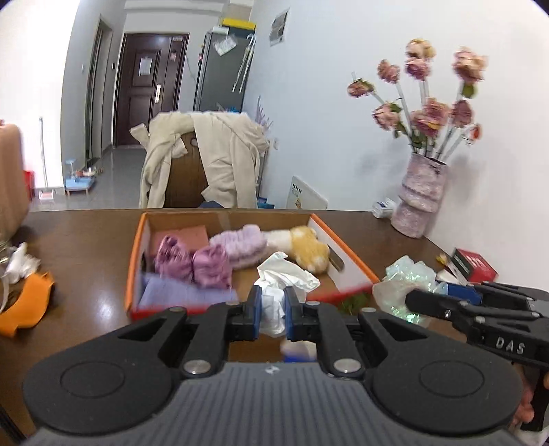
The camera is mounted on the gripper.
**Question:** So is the point at (363, 330) further from the camera than 2.1 inches, would you say?
**Answer:** Yes

**Question:** Straight-line distance, the point at (93, 206) to the point at (317, 83)? Measure in inches. Digits only.
**Answer:** 82.7

**Question:** Of the point at (228, 307) and the point at (169, 206), which sits deeper in the scene?
**Answer:** point at (169, 206)

**Question:** Depth estimate for the point at (93, 206), please. Measure in inches. Digits only.
**Answer:** 75.7

**Question:** Guess how far the point at (317, 83) is from the lens. Measure in inches. Digits only.
**Answer:** 50.5

